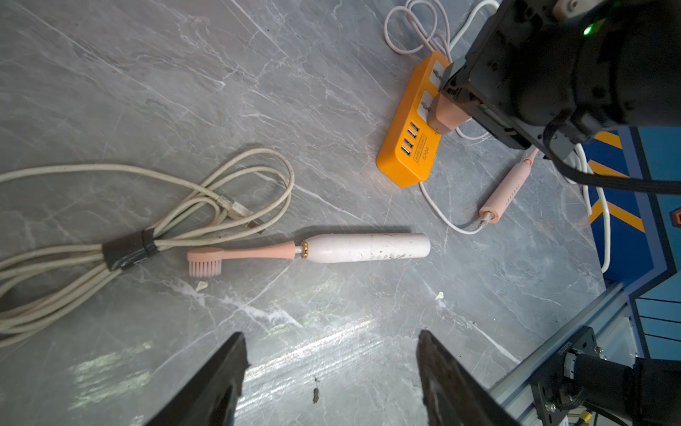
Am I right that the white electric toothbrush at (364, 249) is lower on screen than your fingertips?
No.
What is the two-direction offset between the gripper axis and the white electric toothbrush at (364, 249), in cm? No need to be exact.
3 cm right, then 4 cm down.
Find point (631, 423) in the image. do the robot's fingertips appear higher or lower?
Higher.
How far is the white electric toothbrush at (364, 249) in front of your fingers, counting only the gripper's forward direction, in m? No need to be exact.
0.11 m.
